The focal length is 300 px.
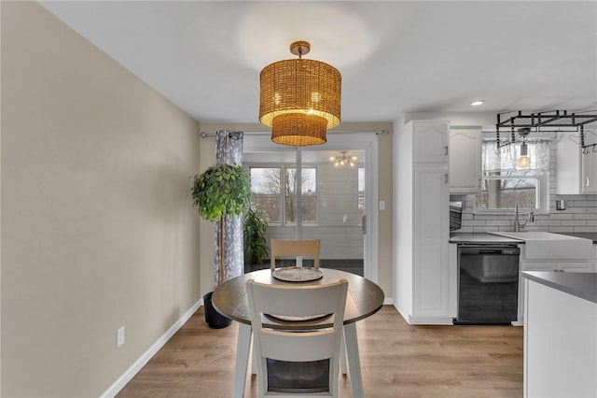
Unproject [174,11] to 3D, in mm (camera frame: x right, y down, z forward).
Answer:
(-639, -967, 1540)

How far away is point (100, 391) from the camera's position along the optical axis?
192 cm

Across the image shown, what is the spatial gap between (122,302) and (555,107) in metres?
4.46

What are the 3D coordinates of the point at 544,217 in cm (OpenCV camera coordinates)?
(312, 23, 378)

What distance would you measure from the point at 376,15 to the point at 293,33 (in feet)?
1.52

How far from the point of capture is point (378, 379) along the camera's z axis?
223 cm

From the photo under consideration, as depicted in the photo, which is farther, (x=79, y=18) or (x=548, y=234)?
(x=548, y=234)

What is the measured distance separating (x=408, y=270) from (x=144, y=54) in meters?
3.13

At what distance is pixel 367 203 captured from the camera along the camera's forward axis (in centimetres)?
389

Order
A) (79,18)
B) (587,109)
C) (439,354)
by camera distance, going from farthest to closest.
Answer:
(587,109) → (439,354) → (79,18)

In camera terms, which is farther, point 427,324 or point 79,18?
point 427,324

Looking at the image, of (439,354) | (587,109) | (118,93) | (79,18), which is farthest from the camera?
(587,109)

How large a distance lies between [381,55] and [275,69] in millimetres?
794

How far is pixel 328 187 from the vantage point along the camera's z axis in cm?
397

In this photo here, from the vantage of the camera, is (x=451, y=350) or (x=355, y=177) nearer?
(x=451, y=350)

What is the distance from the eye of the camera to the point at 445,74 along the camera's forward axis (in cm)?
232

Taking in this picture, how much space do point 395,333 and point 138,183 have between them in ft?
9.03

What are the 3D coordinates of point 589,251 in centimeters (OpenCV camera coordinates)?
(306, 55, 313)

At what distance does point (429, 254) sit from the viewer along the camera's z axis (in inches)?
125

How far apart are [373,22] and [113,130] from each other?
182 centimetres

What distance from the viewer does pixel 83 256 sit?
1782mm

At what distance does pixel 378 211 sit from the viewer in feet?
12.5

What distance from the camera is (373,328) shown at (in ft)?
10.2
